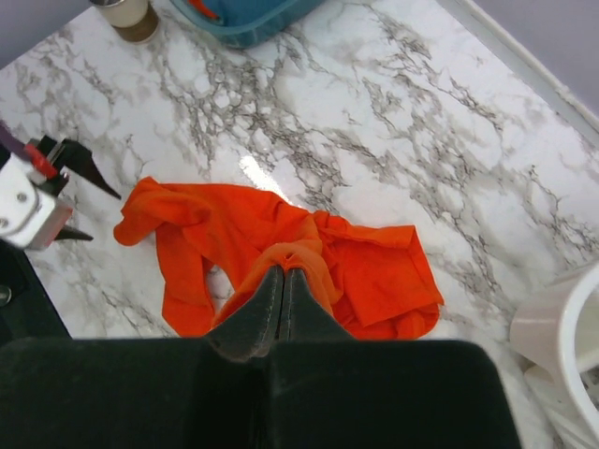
Tell me how far it is between the point at (x=77, y=316) and the point at (x=407, y=273). Measure in m. Leave out the unit.
Answer:
0.441
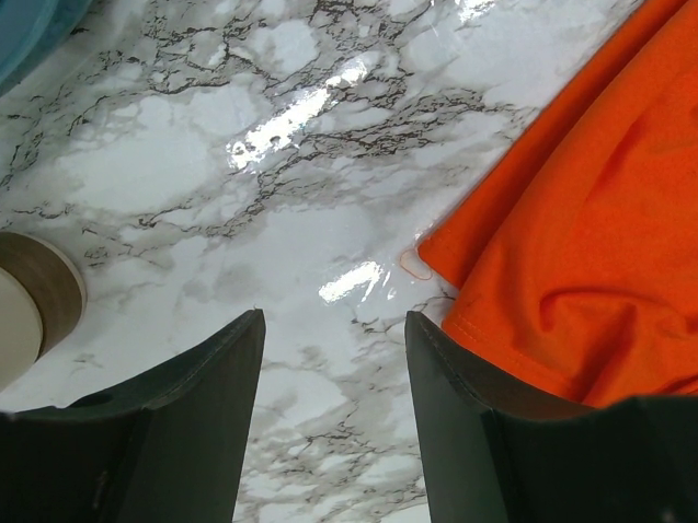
Tell me how far it is between the point at (x=552, y=137) and the point at (x=430, y=127). Measure in m. Leave out the unit.
Answer:
0.059
